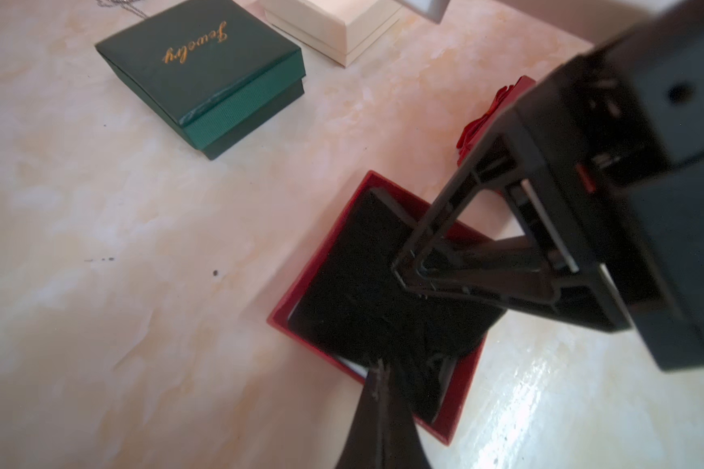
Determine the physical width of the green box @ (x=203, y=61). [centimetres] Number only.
8.3
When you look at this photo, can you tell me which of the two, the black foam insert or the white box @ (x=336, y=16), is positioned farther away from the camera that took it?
white box
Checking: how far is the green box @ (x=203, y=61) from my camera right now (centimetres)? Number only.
15.8
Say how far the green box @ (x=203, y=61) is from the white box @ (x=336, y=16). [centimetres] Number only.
9.0
